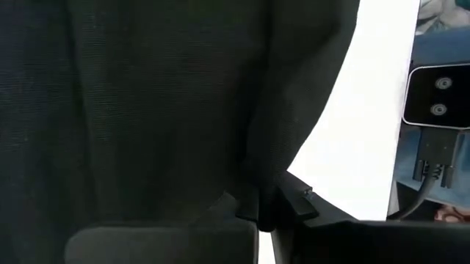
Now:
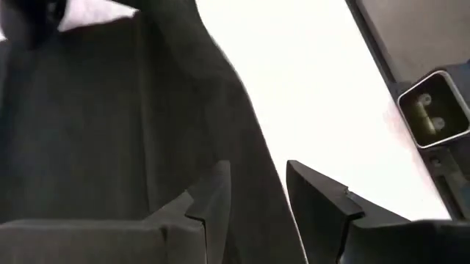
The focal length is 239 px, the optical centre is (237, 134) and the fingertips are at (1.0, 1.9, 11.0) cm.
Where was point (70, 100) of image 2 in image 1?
out of view
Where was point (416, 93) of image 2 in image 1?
[440, 74]
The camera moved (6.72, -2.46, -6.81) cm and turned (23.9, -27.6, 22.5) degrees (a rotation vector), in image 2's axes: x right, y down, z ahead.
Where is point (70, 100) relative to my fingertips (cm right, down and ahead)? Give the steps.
Same point in image 1: out of view, so can't triangulate
Estimated depth ≈ 19.4 cm
Right of the camera ≈ -13.8 cm
Down from the camera ≈ -2.8 cm
From the fingertips = (right, down, depth) - fingertips = (-13.8, -2.8, 19.4) - (1.0, 1.9, 11.0) = (-14.8, -4.7, 8.4) cm
Would the fingertips close on that exact spot? no
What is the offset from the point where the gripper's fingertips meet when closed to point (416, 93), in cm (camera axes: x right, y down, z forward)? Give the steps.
Same point in image 1: (440, 74)
Lens distortion: small
Without the rotation = (440, 74) rotated by (-23.9, 27.6, -22.5) degrees = (679, 15)
Shift in x = 679 - 416 = 263 px
Pixels from centre = 679 - 237 = 442 px
Depth = (focal length × move right - pixels from centre × move ahead) / shift = (239 × 6.72 - 442 × (-6.81)) / 263 = (1606.08 - (-3010.02)) / 263 = 4616.1 / 263 = 17.6 cm
Right of the camera ≈ 13.5 cm
Down from the camera ≈ -3.1 cm
From the fingertips = (right, down, depth) - fingertips = (13.5, -3.1, 17.6) - (1.0, 1.9, 11.0) = (12.5, -5.0, 6.6) cm
Would the fingertips close on that exact spot? no
